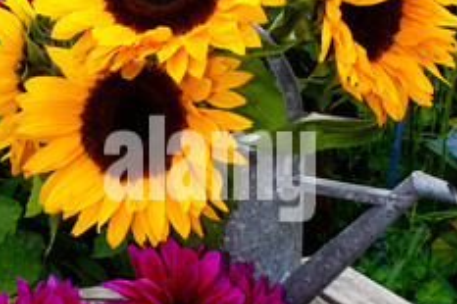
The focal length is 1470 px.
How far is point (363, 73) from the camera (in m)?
1.018
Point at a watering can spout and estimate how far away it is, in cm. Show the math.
Position in the image: (357, 230)
Edge pixels: (283, 293), (424, 173)
Apparent span = sqrt((424 - 283)^2 + (293 - 173)^2) = 185 px
Actual span: about 14.5 cm
Depth = focal length * actual span / apparent span = 1470 * 14.5 / 185 = 115.2 cm
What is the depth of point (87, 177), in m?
1.040
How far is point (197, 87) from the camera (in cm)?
101.3
